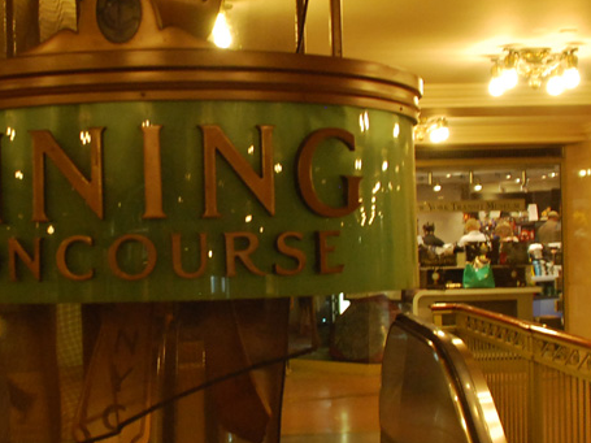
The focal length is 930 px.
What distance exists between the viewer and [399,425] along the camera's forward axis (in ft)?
17.8

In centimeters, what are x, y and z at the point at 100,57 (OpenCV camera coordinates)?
(-17, -14, 80)

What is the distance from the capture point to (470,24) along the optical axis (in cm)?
662

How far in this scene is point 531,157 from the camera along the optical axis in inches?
534

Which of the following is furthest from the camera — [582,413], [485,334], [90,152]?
[485,334]

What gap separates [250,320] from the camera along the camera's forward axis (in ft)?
3.06

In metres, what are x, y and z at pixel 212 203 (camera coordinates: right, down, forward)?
(-0.07, -0.02, 0.81)

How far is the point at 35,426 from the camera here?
2.94ft

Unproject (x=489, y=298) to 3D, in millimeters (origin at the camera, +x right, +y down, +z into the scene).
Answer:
(2666, 1073, 13289)

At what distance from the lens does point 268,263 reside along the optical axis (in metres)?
0.84

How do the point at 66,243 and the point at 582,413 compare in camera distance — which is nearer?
the point at 66,243

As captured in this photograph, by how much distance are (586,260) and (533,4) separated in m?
7.34

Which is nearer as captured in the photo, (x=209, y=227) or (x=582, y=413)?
(x=209, y=227)

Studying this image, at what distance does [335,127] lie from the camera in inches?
34.1

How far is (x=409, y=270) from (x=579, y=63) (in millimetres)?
7784

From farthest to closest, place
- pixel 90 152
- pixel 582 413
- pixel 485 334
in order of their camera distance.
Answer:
1. pixel 485 334
2. pixel 582 413
3. pixel 90 152

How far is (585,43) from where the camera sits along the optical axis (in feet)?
24.3

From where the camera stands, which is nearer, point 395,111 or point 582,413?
point 395,111

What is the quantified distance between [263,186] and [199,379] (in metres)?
0.21

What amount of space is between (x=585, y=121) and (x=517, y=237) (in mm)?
1910

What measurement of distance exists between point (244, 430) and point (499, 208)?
1290 cm

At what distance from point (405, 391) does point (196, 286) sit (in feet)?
14.9

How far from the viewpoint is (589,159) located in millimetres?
12913
